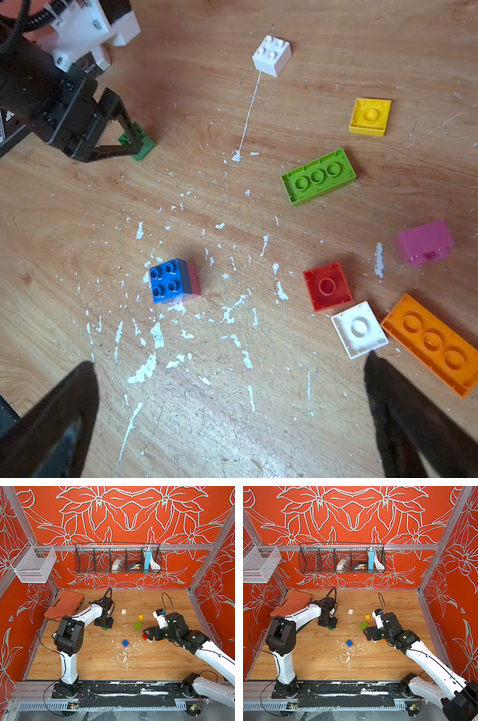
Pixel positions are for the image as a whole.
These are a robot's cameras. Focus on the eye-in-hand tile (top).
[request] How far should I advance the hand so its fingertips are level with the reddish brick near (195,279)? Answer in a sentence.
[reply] Along the tool axis, the reddish brick near (195,279) sits beyond the tool tip by 6.8 in.
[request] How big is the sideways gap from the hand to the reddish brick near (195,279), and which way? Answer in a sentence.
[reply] Taken left-right from the claw, the reddish brick near (195,279) is located 1.5 in left.
